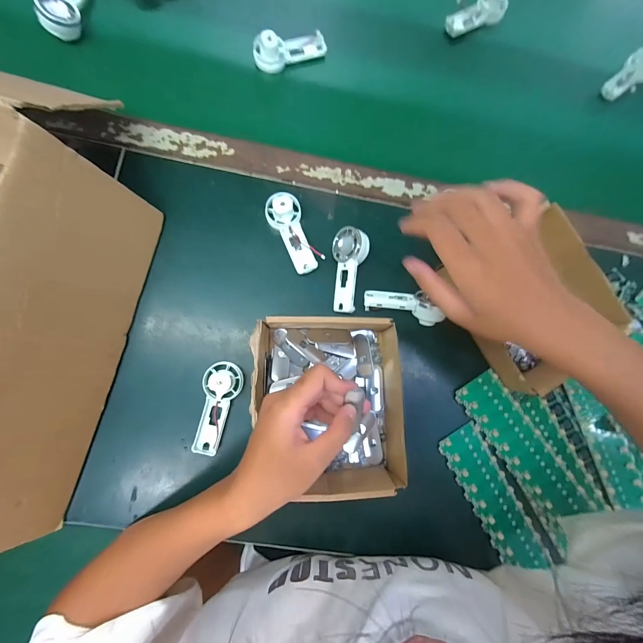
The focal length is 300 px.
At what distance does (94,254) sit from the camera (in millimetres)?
276

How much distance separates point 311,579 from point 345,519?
103 mm

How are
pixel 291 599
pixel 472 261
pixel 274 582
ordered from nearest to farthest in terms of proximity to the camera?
pixel 472 261
pixel 291 599
pixel 274 582

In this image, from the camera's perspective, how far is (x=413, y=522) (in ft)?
1.212

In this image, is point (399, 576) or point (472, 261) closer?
point (472, 261)

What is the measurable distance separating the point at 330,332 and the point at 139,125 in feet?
1.080

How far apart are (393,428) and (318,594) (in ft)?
0.507

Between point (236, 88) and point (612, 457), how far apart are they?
2.691ft

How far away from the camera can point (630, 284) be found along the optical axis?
0.383m

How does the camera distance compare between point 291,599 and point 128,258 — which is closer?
point 291,599

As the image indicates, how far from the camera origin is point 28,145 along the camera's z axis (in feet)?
0.718

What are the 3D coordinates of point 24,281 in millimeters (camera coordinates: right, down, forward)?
(-224, -30, 229)

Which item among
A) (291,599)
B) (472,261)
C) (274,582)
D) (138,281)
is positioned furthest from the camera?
(138,281)

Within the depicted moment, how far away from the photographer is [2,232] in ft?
0.689

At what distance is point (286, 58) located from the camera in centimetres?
38.7

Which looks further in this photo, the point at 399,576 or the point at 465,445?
the point at 465,445

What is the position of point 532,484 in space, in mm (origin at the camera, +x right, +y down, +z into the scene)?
(234, 181, 337)

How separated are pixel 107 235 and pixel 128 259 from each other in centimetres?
3.1

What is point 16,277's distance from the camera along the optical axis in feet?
0.733

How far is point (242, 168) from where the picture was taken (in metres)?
0.362

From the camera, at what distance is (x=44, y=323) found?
25.2 centimetres

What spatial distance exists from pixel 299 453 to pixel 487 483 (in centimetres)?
24.8

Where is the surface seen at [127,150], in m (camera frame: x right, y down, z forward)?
(-0.223, -0.197, 0.349)
